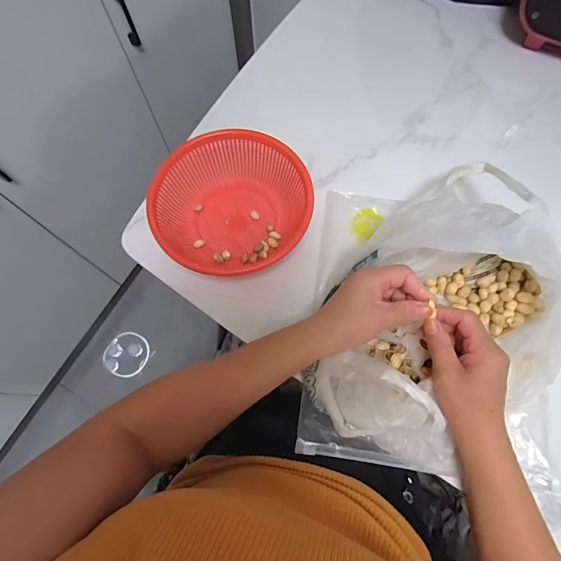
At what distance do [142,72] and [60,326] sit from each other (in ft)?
2.261

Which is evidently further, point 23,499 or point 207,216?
point 207,216

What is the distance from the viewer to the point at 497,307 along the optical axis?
387mm

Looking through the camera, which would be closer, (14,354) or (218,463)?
(218,463)

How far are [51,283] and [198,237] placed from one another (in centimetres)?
68.4

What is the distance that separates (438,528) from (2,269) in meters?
0.911

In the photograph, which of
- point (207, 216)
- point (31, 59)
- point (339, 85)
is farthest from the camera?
point (31, 59)

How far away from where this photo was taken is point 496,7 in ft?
1.841

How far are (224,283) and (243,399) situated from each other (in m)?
0.150

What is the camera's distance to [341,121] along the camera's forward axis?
502 mm

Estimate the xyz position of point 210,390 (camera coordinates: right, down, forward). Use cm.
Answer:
(-6.4, 10.1, 33.1)

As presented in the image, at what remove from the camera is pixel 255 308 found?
0.424m

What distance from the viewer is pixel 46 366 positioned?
1.006m

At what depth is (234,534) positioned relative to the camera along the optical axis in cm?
22.3

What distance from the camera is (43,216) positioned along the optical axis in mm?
797

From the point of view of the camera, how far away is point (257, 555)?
8.51 inches

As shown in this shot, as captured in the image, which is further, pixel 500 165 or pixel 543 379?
pixel 500 165

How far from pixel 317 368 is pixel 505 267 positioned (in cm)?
23.3

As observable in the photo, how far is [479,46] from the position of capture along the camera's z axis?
54.4cm

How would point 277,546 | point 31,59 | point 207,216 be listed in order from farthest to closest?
point 31,59
point 207,216
point 277,546

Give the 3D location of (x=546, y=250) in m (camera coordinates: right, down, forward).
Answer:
(0.235, -0.027, 0.319)

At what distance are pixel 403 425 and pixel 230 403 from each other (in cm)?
15.5

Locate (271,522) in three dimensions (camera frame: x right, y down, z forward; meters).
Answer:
(-0.006, 0.165, 0.246)
